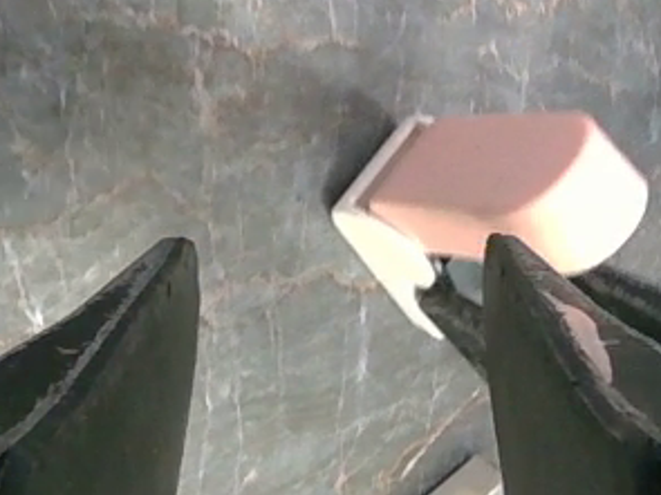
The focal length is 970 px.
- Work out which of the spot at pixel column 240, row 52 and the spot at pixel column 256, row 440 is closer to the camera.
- The closer one is the spot at pixel column 240, row 52.
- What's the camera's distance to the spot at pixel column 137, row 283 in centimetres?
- About 12.3 cm.
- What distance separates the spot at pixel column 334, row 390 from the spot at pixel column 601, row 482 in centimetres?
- Around 15.1 cm, point to point.
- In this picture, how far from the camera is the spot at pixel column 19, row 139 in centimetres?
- About 15.5 cm from the camera.
